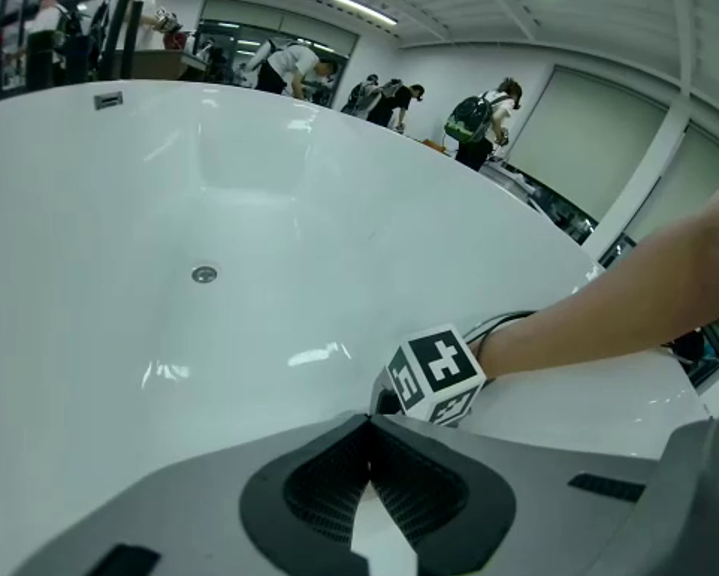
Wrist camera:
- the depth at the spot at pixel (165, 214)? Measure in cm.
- 62.7 cm
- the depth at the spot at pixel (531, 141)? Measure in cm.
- 227.6 cm
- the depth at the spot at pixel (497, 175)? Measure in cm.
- 213.8 cm
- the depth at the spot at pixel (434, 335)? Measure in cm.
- 20.4 cm
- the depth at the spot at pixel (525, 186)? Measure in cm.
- 203.6 cm
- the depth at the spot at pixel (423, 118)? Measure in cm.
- 360.4 cm
